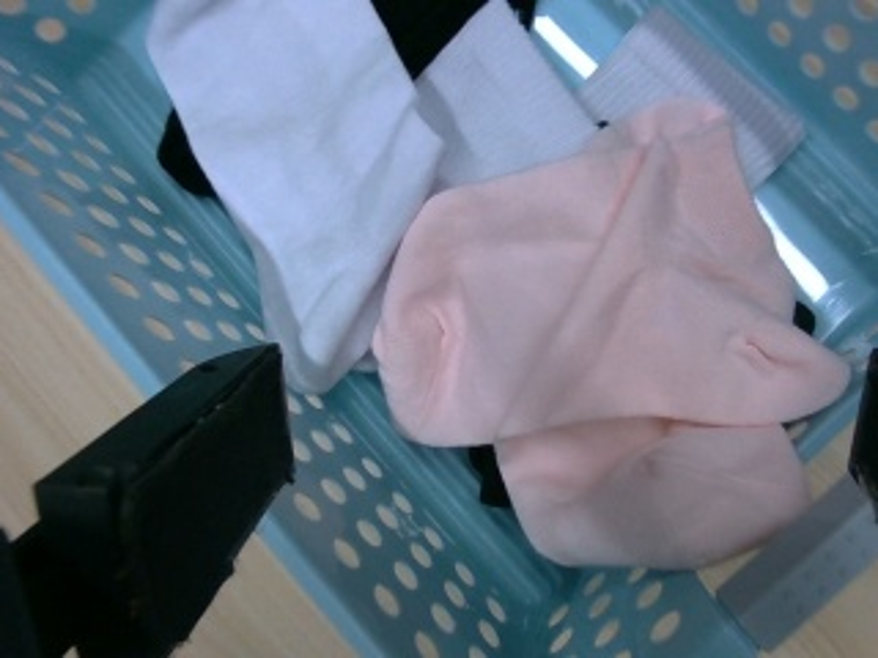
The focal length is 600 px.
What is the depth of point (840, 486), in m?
0.131
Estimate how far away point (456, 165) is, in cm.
19.5
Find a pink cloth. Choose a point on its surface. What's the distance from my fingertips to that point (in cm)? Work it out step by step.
Where the fingertips would meet: at (561, 374), depth ≈ 11.2 cm
Pink cloth: at (591, 344), depth ≈ 18.0 cm
Forward = object depth - fingertip depth = 18.0 - 11.2 = 6.8 cm
Right of the fingertips ≈ 1.4 cm
Down from the fingertips ≈ -0.4 cm
Straight-line distance = sqrt(forward^2 + right^2 + down^2) = sqrt(6.8^2 + 1.4^2 + (-0.4)^2) = 7.0 cm
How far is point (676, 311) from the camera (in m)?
0.174
